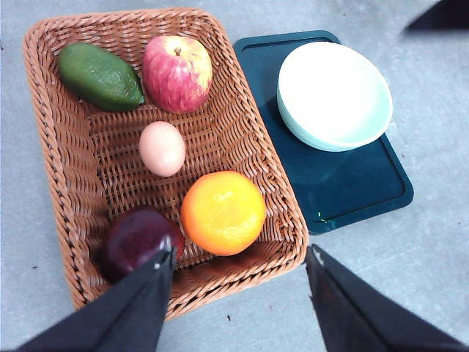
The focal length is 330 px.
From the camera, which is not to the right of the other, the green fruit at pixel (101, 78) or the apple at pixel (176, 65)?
the green fruit
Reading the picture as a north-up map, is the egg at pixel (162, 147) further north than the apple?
no
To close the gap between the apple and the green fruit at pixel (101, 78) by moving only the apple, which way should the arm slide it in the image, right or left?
left
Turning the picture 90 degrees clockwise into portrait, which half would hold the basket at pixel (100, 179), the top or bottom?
top
